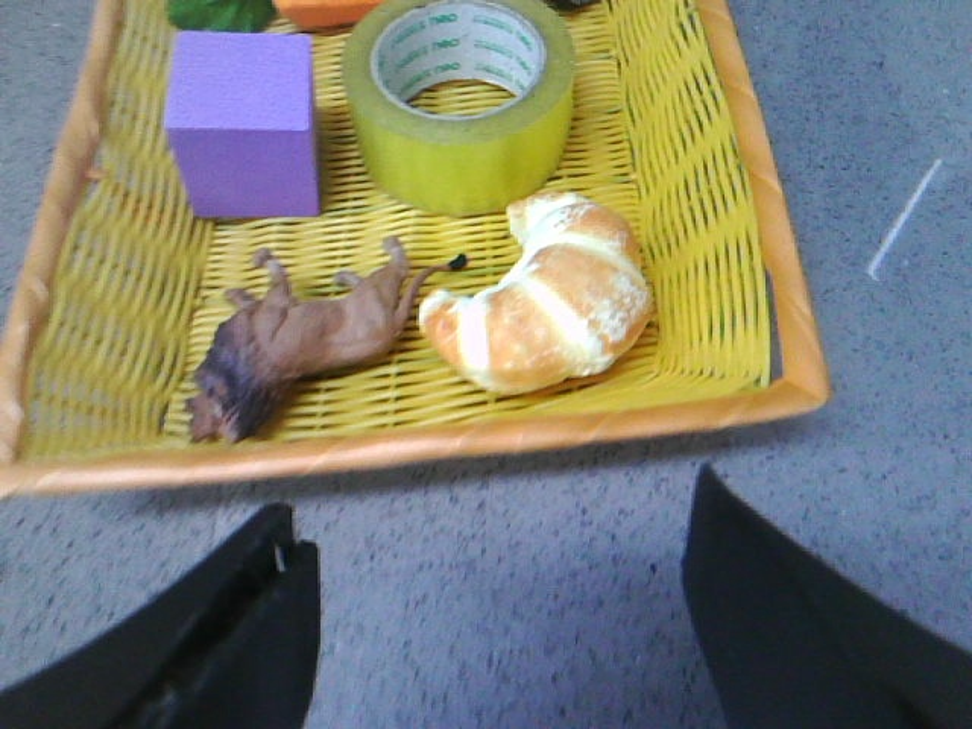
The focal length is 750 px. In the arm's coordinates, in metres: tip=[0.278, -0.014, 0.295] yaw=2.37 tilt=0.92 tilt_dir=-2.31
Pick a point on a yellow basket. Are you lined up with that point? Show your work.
Yellow basket: at (119, 304)
Where the gripper would land, going straight down: (527, 702)
Offset right in the picture: about -0.161 m
Offset up in the picture: about 0.146 m
Picture right, in the arm's axes = (cos(yaw), sin(yaw)) = (cos(2.37), sin(2.37)) = (-0.717, 0.697)
Picture up, in the arm's axes = (-sin(yaw), cos(yaw)) = (-0.697, -0.717)
Move = offset right * picture right + offset up * picture up = -0.161 * (-0.717, 0.697) + 0.146 * (-0.697, -0.717) = (0.014, -0.217) m
Goal = tip + move = (0.278, -0.014) + (0.014, -0.217) = (0.292, -0.231) m
Length of the move = sqrt(0.014^2 + (-0.217)^2) = 0.217 m
Lined up (within 0.02 m)? 0.217 >= 0.02, so no
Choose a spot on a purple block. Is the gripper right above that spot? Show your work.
Purple block: at (240, 87)
Where the gripper would land, going straight down: (527, 702)
Offset right in the picture: about -0.113 m
Offset up in the picture: about 0.236 m
Picture right, in the arm's axes = (cos(yaw), sin(yaw)) = (cos(2.37), sin(2.37)) = (-0.717, 0.697)
Picture up, in the arm's axes = (-sin(yaw), cos(yaw)) = (-0.697, -0.717)
Move = offset right * picture right + offset up * picture up = -0.113 * (-0.717, 0.697) + 0.236 * (-0.697, -0.717) = (-0.083, -0.248) m
Goal = tip + move = (0.278, -0.014) + (-0.083, -0.248) = (0.195, -0.262) m
Length of the move = sqrt((-0.083)^2 + (-0.248)^2) = 0.262 m
Lined up (within 0.02 m)? 0.262 >= 0.02, so no
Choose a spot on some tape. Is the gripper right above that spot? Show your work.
Tape: at (444, 163)
Where the gripper would land, going straight down: (527, 702)
Offset right in the picture: about -0.026 m
Offset up in the picture: about 0.213 m
Picture right, in the arm's axes = (cos(yaw), sin(yaw)) = (cos(2.37), sin(2.37)) = (-0.717, 0.697)
Picture up, in the arm's axes = (-sin(yaw), cos(yaw)) = (-0.697, -0.717)
Move = offset right * picture right + offset up * picture up = -0.026 * (-0.717, 0.697) + 0.213 * (-0.697, -0.717) = (-0.130, -0.171) m
Goal = tip + move = (0.278, -0.014) + (-0.130, -0.171) = (0.148, -0.185) m
Length of the move = sqrt((-0.130)^2 + (-0.171)^2) = 0.215 m
Lined up (within 0.02 m)? 0.215 >= 0.02, so no
